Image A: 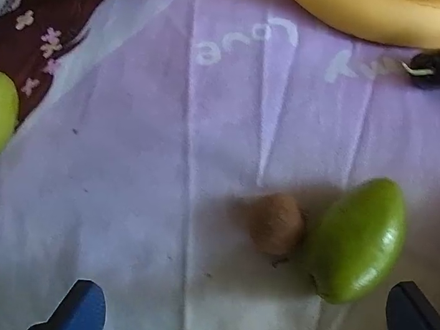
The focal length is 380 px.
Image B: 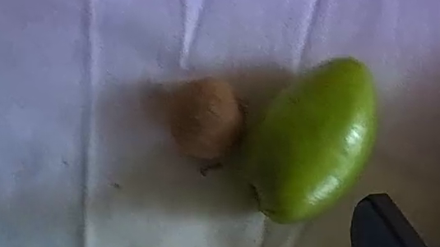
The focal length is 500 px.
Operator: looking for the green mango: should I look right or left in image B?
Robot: Right
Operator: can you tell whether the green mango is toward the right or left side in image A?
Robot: Right
